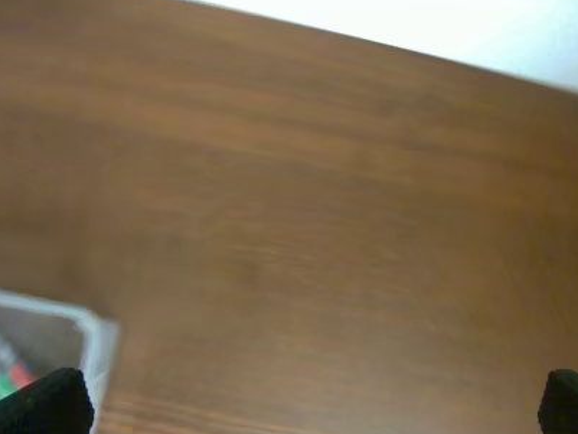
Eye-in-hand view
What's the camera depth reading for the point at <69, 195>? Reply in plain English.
The camera is separated from the point at <69, 195> by 44.3 cm.

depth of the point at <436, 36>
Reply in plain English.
The point at <436, 36> lies at roughly 46.6 cm from the camera.

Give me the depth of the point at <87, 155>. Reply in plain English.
Looking through the camera, the point at <87, 155> is about 45.1 cm away.

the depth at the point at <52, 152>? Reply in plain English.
The distance between the lens and the point at <52, 152> is 44.8 cm.

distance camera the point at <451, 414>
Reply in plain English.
The point at <451, 414> is at a depth of 43.6 cm.

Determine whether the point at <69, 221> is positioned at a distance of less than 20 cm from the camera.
nope

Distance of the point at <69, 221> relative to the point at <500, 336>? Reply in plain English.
The actual distance between the point at <500, 336> and the point at <69, 221> is close to 42.8 cm.

